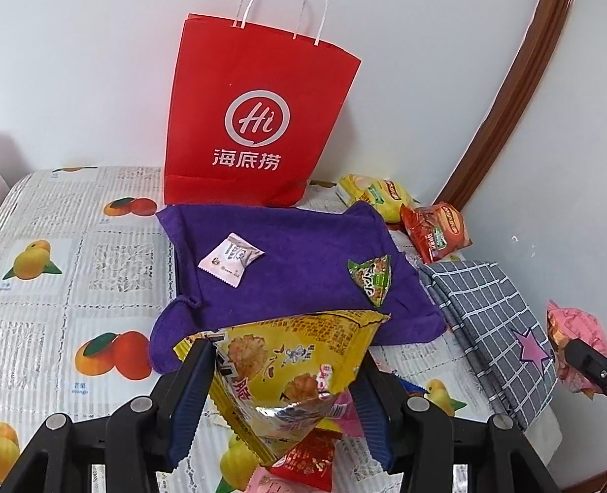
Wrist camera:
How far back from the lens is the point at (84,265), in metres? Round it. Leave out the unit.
0.30
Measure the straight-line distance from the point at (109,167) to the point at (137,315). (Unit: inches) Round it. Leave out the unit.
13
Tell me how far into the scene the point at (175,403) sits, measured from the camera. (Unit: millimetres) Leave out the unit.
69
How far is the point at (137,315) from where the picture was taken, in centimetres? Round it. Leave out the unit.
28
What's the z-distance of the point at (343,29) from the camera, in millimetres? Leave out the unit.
409
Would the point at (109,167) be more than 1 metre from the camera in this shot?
no
